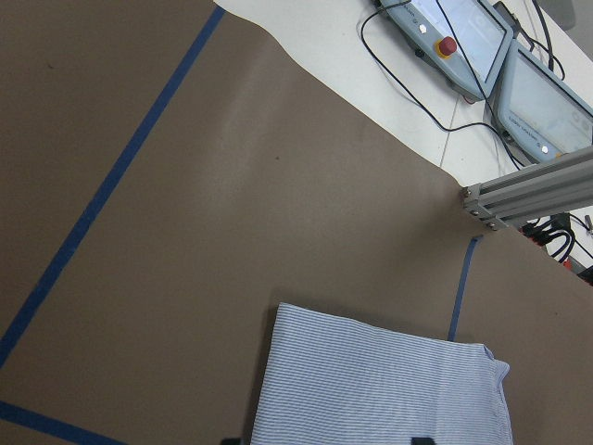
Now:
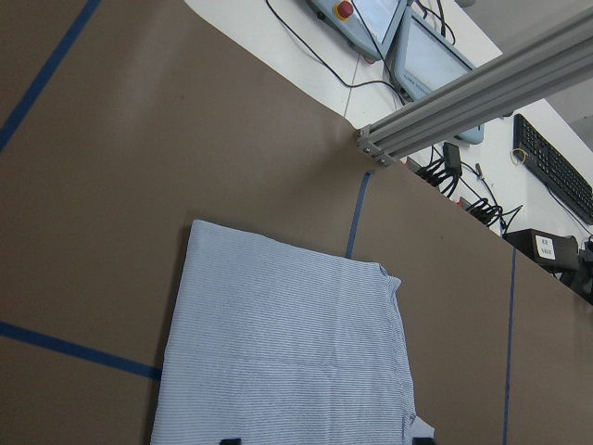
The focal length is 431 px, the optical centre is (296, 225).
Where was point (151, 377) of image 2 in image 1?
out of view
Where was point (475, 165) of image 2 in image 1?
[585, 217]
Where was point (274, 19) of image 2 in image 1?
[369, 59]
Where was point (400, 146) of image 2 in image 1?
[516, 212]
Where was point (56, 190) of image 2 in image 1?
[137, 270]
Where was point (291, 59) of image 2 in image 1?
[385, 102]
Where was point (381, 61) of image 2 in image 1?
[483, 101]
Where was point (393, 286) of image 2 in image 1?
[500, 373]
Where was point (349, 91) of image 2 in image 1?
[447, 135]
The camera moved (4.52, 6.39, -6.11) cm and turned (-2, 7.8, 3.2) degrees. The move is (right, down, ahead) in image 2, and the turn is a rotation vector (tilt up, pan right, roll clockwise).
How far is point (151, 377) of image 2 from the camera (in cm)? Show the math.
Same point in image 1: out of view, so can't triangulate
Depth by eye ≈ 40.0 cm
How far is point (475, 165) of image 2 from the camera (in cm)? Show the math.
Same point in image 1: (585, 217)
Lens distortion: small
Corrected for the turn = (585, 217) rotated by (2, -7.8, -3.2) degrees = (506, 190)
Shift in x = 506 − 475 = 31 px
Pixels from centre = 506 − 296 = 210 px
Depth = (focal length × move right − pixels from centre × move ahead) / shift = (431 × 4.52 − 210 × (-6.11)) / 31 = (1948.12 − (-1283.1)) / 31 = 3231.22 / 31 = 104.2 cm
